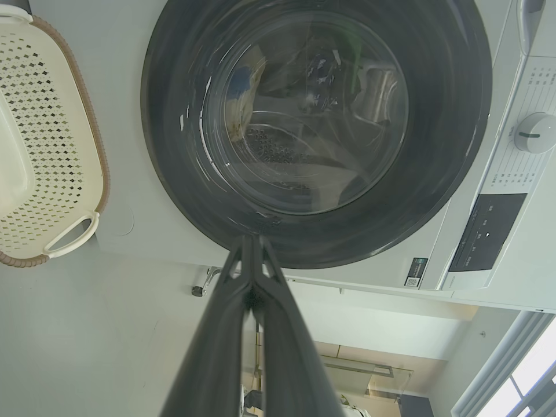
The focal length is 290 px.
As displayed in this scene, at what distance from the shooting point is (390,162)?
449 millimetres

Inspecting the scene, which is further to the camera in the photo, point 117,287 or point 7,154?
point 117,287

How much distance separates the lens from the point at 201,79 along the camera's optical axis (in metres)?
0.413

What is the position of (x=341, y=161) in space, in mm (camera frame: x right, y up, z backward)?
(106, 80, -488)

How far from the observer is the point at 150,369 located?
3.191 feet

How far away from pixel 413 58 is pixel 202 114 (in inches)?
12.17

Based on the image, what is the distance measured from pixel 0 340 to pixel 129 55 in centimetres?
51.9

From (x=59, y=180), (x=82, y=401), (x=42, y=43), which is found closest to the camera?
(x=42, y=43)

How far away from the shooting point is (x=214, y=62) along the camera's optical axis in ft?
1.344

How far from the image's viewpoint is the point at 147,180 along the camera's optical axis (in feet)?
1.630

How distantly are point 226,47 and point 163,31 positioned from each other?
9.1cm

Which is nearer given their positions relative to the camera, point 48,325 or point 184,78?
point 184,78

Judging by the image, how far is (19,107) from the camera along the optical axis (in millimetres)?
384

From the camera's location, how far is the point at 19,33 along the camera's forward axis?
0.309 m

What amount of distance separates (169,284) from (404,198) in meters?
0.966

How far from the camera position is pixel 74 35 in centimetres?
39.3

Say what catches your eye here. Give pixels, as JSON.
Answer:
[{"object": "door", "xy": [458, 116]}, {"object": "control knob", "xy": [536, 133]}]

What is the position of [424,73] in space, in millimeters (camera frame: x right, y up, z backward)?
(189, 175, -377)
